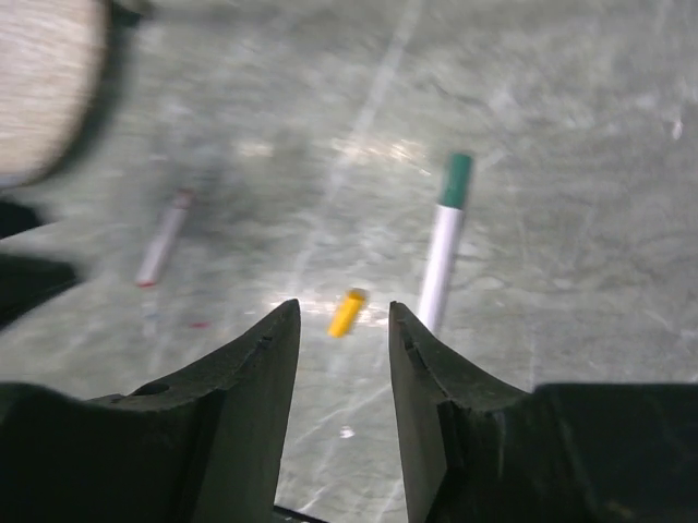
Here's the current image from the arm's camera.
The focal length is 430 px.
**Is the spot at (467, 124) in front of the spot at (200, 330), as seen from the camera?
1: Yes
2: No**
1: Yes

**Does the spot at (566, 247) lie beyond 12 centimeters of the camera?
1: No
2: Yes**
2: Yes

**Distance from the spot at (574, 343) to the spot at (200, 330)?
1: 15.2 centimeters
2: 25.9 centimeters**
2: 25.9 centimeters

